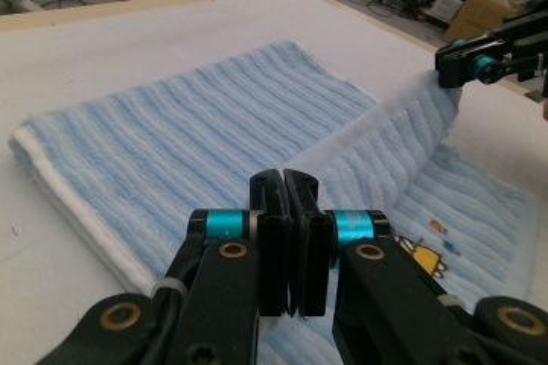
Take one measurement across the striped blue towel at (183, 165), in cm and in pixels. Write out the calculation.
Physical size ≈ 33.5 cm
Endpoints: (18, 160), (487, 176)
Size in pixels = sqrt((487 - 18)^2 + (176 - 160)^2) = 469 px
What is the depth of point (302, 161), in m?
0.176
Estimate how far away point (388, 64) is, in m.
0.394
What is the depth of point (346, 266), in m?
0.071
